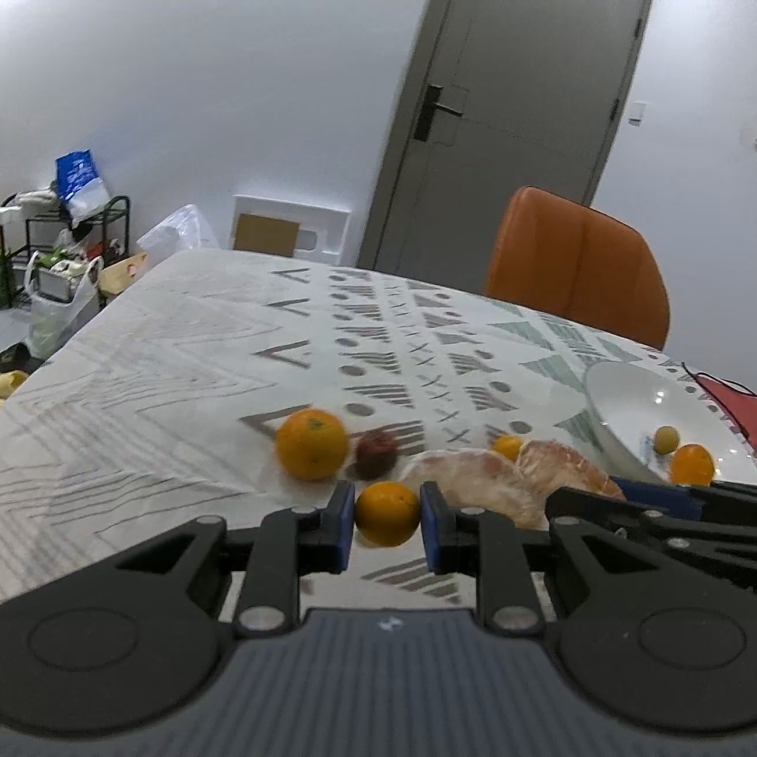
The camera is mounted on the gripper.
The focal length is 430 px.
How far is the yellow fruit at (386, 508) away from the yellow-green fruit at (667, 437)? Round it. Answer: Straight line: 31 centimetres.
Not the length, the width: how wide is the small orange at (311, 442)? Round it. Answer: About 4 centimetres.
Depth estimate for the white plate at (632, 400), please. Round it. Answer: Looks like 38 centimetres.
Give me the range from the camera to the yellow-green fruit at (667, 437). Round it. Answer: 32 centimetres or so.
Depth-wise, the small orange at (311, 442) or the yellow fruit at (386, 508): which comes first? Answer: It looks like the yellow fruit is nearer.
